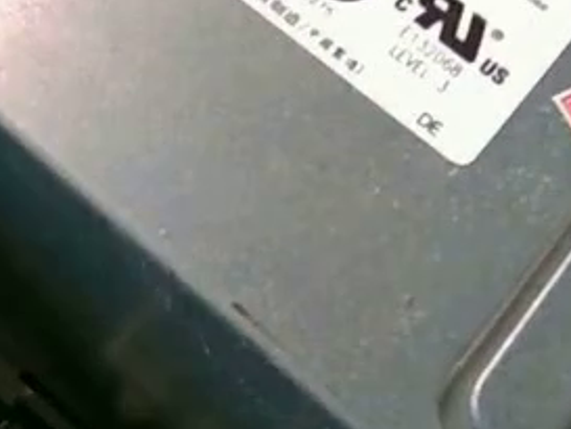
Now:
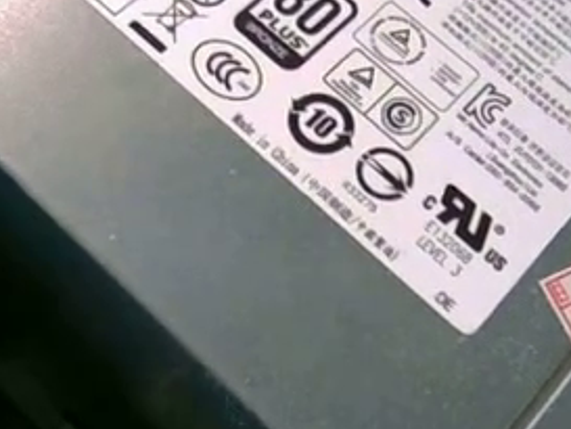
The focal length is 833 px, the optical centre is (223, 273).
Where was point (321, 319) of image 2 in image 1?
[264, 150]
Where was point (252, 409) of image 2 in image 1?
[173, 269]
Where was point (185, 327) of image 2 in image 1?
[78, 167]
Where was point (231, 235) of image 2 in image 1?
[139, 48]
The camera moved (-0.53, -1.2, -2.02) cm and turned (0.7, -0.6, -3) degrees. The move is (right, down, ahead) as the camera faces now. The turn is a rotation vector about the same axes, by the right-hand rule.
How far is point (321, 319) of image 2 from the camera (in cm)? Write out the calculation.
Match in image 1: (264, 150)
Lens distortion: small
With the camera's turn undone = (264, 150) rotated by (-0.7, 0.6, 3) degrees = (279, 163)
Shift in y = 163 - 319 = -156 px
Pixels from centre = 163 - 273 = -110 px
Depth = (focal length * move down - pixels from centre * move ahead) / shift = (833 * (-1.2) - (-110) * (-2.02)) / (-156) = (-999.6 - 222.2) / (-156) = -1221.8 / (-156) = 7.8 cm
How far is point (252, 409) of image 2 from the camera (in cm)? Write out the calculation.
Match in image 1: (173, 269)
Lens distortion: small
With the camera's turn undone = (173, 269) rotated by (-0.7, 0.6, 3) degrees = (182, 277)
Shift in y = 277 - 409 = -132 px
Pixels from centre = 277 - 273 = 4 px
Depth = (focal length * move down - pixels from centre * move ahead) / shift = (833 * (-1.2) - 4 * (-2.02)) / (-132) = (-999.6 - (-8.08)) / (-132) = -991.52 / (-132) = 7.5 cm
